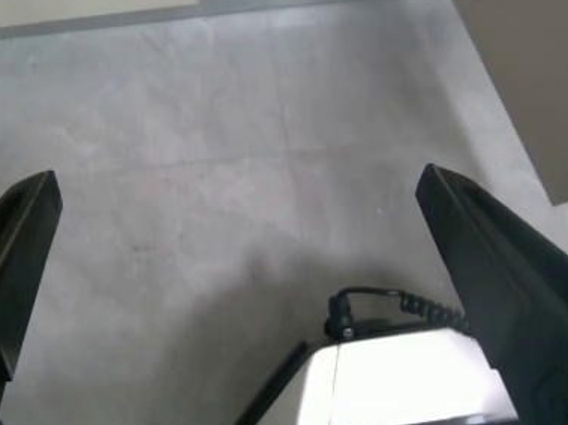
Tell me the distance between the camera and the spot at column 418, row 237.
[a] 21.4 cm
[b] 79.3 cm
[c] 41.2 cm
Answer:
b
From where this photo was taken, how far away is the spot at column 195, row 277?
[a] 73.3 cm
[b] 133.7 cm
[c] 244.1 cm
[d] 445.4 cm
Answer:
a
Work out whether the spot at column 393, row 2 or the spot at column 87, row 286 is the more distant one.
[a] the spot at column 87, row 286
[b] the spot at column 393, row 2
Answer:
b
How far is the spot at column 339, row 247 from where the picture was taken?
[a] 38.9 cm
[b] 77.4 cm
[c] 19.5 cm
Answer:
b
